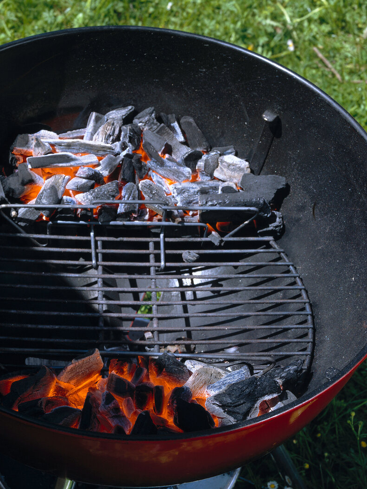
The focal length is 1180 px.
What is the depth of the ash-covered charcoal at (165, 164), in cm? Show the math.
Edge pixels: (142, 146), (191, 177)
Real size ≈ 7.3 cm
Size in the image = √((191 - 142)² + (177 - 146)²) = 58 px
Distance = focal length · real size / size in the image = 1180 · 7.3 / 58 = 148.5 cm
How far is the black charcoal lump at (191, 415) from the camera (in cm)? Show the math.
Edge pixels: (173, 420), (214, 421)
Real size ≈ 4.4 cm
Size in the image = √((214 - 173)² + (421 - 420)²) = 41 px
Distance = focal length · real size / size in the image = 1180 · 4.4 / 41 = 126.6 cm
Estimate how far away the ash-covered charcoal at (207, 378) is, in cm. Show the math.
Edge pixels: (184, 385), (228, 373)
Real size ≈ 5.1 cm
Size in the image = √((228 - 184)² + (385 - 373)²) = 46 px
Distance = focal length · real size / size in the image = 1180 · 5.1 / 46 = 130.8 cm
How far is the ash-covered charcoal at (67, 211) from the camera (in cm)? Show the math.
Edge pixels: (66, 195), (66, 220)
Real size ≈ 3.1 cm
Size in the image = 220 - 195 = 25 px
Distance = focal length · real size / size in the image = 1180 · 3.1 / 25 = 146.3 cm
